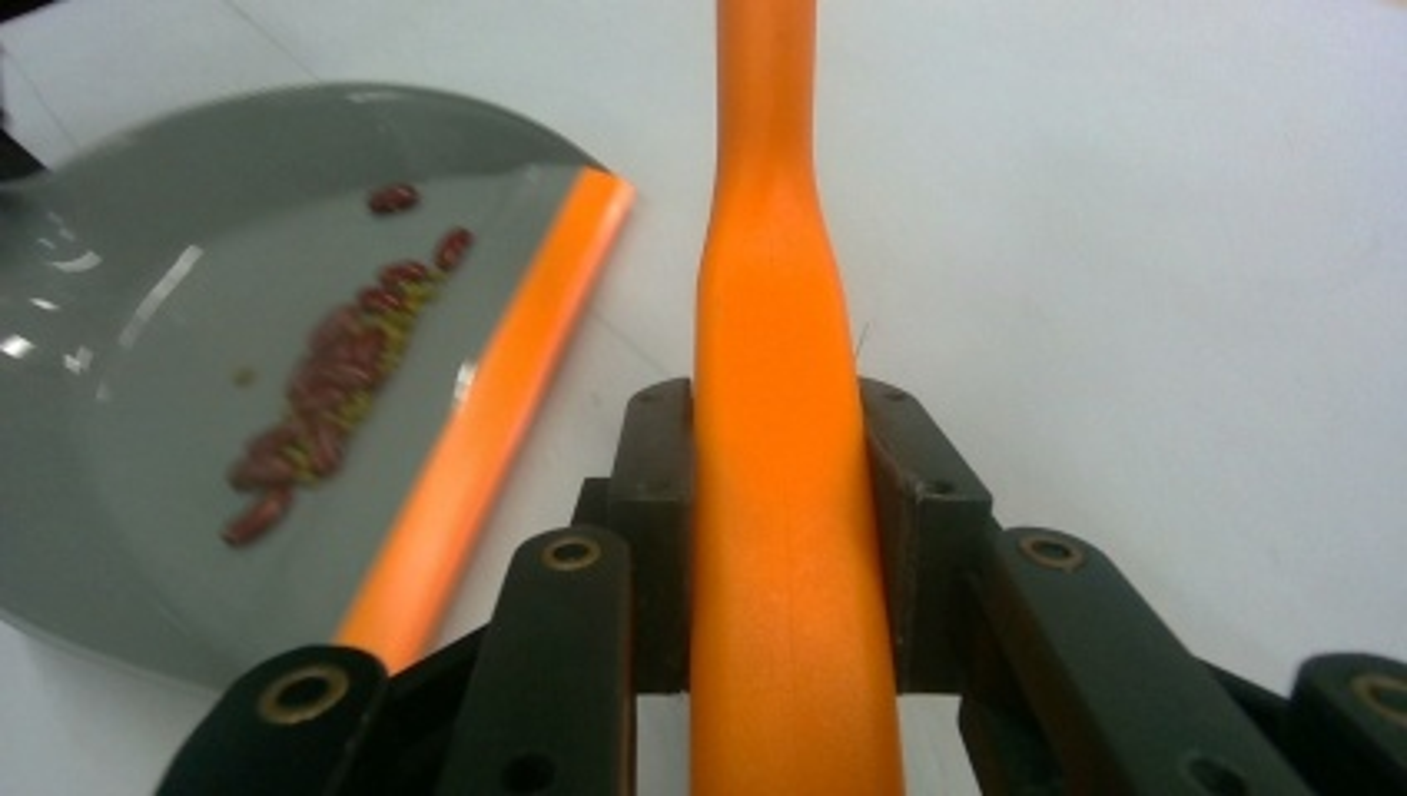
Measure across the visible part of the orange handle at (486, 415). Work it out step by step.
Actual span ~ 1.8 cm
Opposite edges: (460, 402), (522, 433)
Span in the image = sqrt((522 - 460)**2 + (433 - 402)**2) = 69 px
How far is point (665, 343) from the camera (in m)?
0.208
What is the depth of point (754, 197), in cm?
12.2
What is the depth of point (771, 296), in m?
0.107
